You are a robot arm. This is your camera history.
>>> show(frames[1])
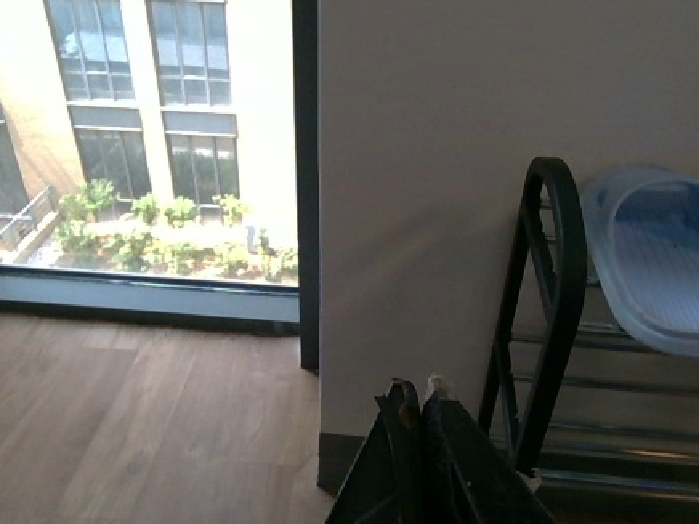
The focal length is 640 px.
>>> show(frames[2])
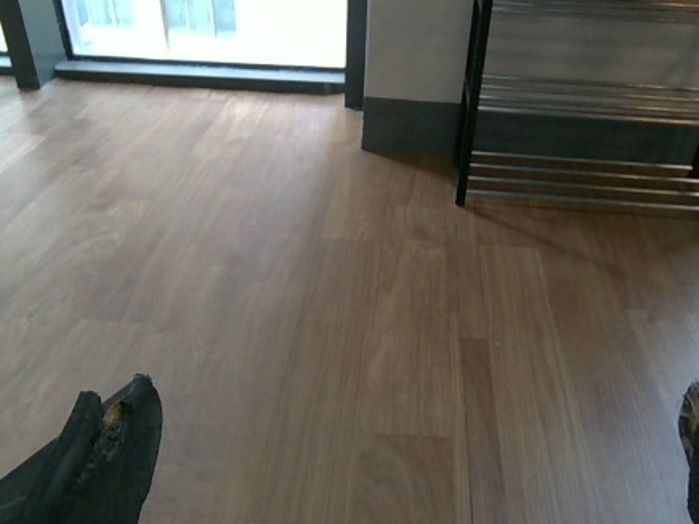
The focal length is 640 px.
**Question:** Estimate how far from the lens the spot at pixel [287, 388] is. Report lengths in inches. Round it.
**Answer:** 31 in.

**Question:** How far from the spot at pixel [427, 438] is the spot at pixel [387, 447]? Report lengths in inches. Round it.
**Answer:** 2 in.

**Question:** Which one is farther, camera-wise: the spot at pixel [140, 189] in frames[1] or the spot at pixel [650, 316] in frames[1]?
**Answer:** The spot at pixel [140, 189] in frames[1].

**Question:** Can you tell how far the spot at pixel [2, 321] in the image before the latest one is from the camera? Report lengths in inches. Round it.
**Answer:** 47 in.

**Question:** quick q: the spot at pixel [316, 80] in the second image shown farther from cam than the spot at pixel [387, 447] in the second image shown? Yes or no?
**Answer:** Yes.

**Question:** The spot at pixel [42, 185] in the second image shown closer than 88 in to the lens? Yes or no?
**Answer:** Yes.

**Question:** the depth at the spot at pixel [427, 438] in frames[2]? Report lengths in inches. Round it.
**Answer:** 29 in.

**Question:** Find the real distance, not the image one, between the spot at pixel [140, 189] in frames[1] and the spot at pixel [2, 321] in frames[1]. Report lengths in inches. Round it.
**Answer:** 15 in.

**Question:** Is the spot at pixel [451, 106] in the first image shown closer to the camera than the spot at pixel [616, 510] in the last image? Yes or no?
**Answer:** Yes.

